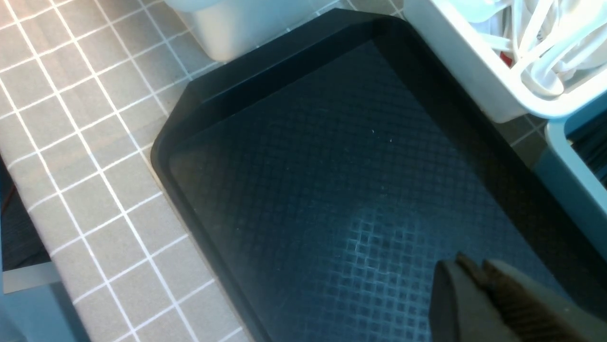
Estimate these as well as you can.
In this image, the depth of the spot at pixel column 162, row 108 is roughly 445 mm.
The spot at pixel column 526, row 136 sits 451 mm from the camera.
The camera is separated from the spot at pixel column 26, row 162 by 419 mm.
